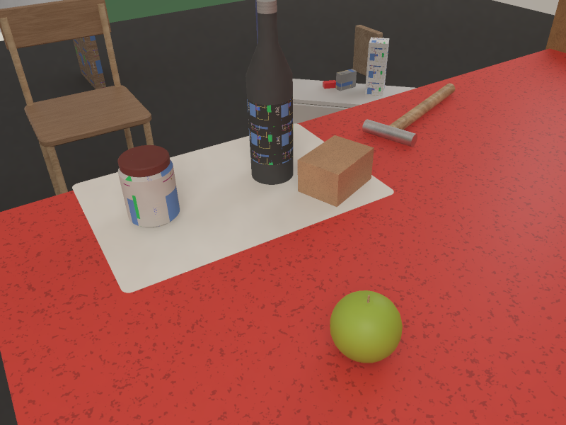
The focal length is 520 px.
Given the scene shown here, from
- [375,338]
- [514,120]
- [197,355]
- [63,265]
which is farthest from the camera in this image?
[514,120]

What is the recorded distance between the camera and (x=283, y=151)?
2.904 feet

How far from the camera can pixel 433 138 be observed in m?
1.049

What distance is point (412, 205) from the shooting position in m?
0.856

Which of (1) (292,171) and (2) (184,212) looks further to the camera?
(1) (292,171)

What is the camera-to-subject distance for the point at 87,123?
2068mm

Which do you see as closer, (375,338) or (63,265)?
(375,338)

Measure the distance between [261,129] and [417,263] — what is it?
0.330 metres

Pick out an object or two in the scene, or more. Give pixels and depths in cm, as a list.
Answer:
- hammer [407,120]: 107.0 cm
- box [335,170]: 82.9 cm
- jar [148,185]: 76.9 cm
- bottle [269,103]: 82.7 cm

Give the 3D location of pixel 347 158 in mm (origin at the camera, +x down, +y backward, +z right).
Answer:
(-90, -860, 107)

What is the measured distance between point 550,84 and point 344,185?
0.741 metres

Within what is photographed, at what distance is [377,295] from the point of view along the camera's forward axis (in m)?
0.586

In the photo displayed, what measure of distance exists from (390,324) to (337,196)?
31.8cm

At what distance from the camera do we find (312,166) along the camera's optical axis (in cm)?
84.6

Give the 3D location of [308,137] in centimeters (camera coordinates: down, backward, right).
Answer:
(-15.2, -106.0, 5.3)

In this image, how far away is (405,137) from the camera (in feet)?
3.320

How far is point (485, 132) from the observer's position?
106.5 centimetres

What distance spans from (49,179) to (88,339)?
86.95 inches
